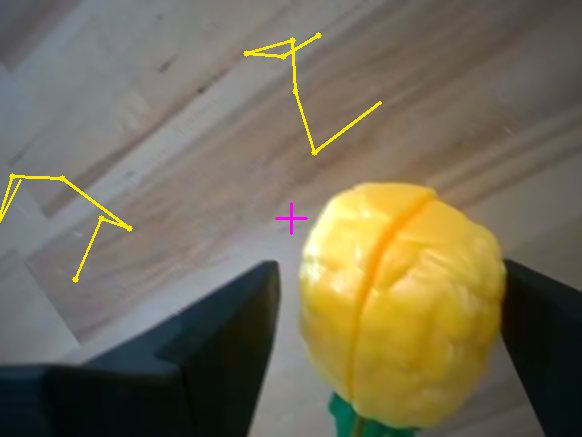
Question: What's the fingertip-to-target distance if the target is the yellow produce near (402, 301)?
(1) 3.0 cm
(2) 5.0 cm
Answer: 1

